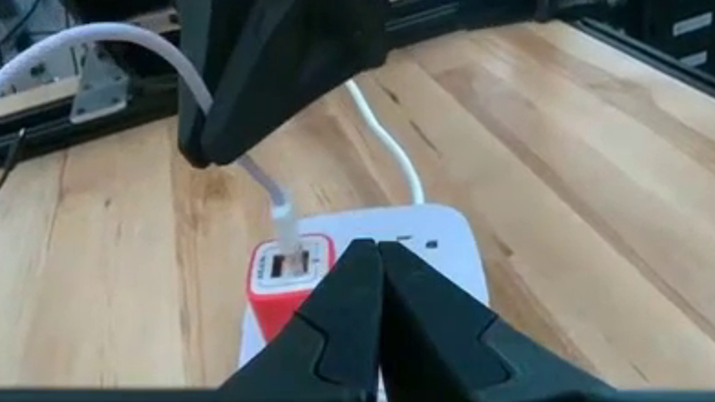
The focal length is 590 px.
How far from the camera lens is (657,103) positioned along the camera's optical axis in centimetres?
40.3

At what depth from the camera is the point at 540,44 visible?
1.664 ft

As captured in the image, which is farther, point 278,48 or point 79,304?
point 79,304

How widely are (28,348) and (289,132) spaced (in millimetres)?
234

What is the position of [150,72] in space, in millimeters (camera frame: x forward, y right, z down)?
(272, -98, -61)

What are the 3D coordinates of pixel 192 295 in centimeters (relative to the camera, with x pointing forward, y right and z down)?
(33.5, -9.4, 5.3)

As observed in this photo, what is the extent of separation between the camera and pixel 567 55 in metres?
0.48

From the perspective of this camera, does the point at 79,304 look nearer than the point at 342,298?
No

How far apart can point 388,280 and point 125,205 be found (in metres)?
0.37

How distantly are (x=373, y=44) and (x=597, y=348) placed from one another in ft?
0.54

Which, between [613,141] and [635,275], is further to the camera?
[613,141]

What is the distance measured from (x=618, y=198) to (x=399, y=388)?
0.944 ft

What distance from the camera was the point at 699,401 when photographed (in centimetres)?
3.7

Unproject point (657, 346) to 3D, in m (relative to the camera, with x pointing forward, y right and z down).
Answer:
(0.261, 0.127, 0.061)

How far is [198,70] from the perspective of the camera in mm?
183

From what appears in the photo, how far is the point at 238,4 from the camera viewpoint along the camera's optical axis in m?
0.20

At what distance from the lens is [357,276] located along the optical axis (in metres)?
0.09

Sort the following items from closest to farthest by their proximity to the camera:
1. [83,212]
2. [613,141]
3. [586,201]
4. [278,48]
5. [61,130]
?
[278,48] < [586,201] < [613,141] < [83,212] < [61,130]

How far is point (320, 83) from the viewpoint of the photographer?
20.8cm

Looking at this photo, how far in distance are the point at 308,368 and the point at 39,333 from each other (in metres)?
0.33

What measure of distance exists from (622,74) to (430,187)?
0.606 feet

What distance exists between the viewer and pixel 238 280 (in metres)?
0.34

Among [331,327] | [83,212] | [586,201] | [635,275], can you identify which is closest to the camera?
[331,327]
